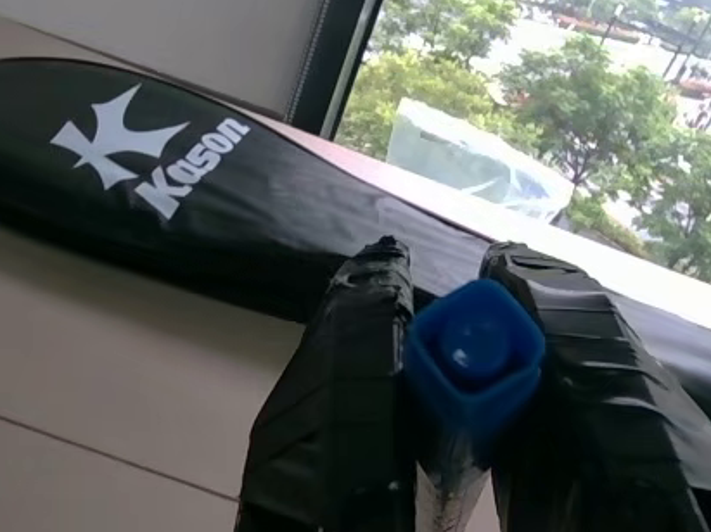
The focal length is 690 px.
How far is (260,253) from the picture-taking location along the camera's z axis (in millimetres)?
388

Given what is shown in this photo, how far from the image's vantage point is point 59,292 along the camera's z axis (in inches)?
14.42

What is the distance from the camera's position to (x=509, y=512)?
76mm

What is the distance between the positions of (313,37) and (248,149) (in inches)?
13.72

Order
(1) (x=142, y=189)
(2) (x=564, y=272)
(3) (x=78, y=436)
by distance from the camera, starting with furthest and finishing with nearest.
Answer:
(1) (x=142, y=189), (3) (x=78, y=436), (2) (x=564, y=272)

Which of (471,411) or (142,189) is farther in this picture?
(142,189)

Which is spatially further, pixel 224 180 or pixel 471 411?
pixel 224 180

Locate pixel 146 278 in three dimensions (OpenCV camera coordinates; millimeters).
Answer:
(-120, 7, 395)

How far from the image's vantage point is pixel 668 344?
45.5cm

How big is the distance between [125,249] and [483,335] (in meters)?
0.338

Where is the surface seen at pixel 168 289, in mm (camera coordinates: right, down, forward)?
(-107, 13, 395)

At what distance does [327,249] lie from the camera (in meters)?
0.406

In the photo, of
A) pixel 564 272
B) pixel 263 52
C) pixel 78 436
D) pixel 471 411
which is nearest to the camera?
pixel 471 411

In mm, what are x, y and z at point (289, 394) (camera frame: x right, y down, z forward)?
(-6, 12, 68)

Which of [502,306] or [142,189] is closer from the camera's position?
[502,306]

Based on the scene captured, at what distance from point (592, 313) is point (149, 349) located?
315mm

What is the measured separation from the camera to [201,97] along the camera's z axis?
51.9cm

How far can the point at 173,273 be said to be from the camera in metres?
0.386

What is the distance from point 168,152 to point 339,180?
0.120 meters

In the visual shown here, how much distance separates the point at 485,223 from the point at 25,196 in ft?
1.081

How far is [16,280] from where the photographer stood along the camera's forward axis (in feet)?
1.192

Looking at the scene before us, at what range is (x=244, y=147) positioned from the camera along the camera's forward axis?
479 mm

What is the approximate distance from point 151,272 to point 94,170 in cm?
7.2
